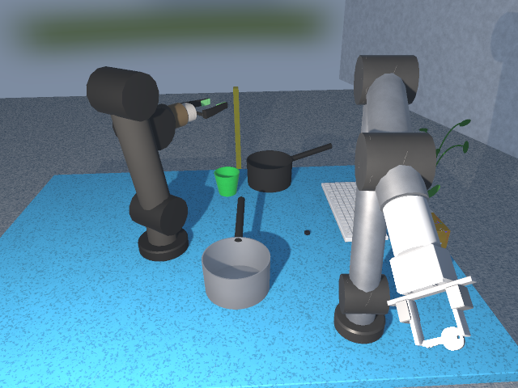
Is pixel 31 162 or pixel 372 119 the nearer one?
pixel 372 119

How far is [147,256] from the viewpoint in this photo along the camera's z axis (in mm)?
1150

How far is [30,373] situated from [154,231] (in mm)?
434

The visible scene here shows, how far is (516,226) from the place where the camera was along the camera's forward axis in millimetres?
2694

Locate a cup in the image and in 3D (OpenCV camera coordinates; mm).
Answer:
[227, 183], at (-112, -35, 1437)

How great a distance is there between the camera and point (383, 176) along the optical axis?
563 mm

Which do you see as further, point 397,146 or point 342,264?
point 342,264

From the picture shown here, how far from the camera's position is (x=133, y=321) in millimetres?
961

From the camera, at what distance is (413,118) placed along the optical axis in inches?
180.87

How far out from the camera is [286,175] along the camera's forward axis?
148.9 centimetres

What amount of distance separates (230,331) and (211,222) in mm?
458

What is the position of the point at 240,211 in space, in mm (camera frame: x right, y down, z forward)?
(-52, 49, 1167)

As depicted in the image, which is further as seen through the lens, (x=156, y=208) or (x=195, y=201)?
(x=195, y=201)

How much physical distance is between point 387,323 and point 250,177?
29.22 inches

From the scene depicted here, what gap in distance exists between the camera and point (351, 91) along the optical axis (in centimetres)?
558.1

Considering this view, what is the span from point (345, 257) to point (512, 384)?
1.132 metres

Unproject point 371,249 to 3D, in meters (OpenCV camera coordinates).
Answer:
(0.223, 0.110, 0.818)

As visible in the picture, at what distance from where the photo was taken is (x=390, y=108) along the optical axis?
24.72 inches
